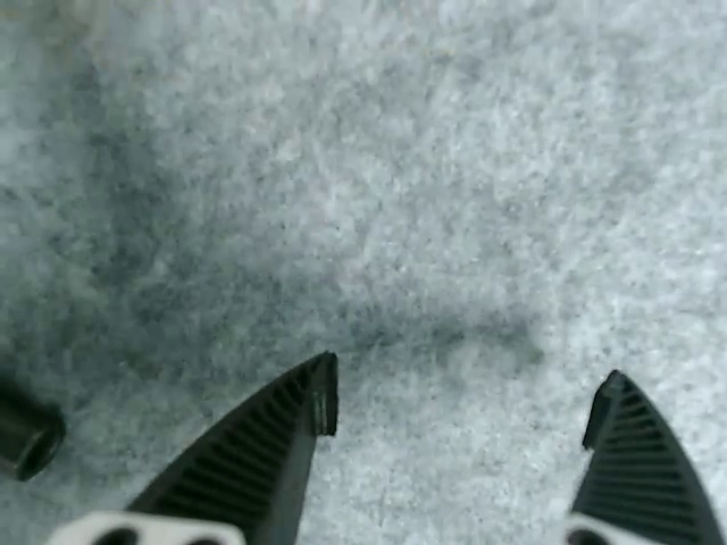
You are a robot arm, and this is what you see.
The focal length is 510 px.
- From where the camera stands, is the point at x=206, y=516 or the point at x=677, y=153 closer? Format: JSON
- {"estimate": "point at x=206, y=516"}
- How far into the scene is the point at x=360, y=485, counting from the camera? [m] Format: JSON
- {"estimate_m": 0.140}
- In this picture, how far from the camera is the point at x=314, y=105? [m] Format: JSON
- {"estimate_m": 0.130}
